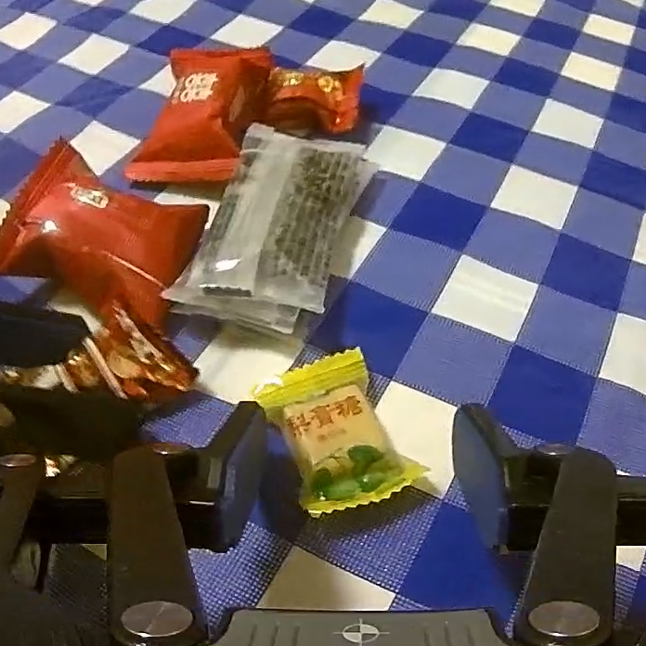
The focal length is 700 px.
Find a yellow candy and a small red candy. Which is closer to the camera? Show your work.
Yellow candy: pixel (338, 441), depth: about 16.8 cm
Small red candy: pixel (316, 94), depth: about 27.4 cm
Comparison: 16.8 < 27.4
Closer: yellow candy
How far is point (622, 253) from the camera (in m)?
0.236
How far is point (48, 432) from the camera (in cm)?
14.6
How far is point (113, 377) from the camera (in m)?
0.179
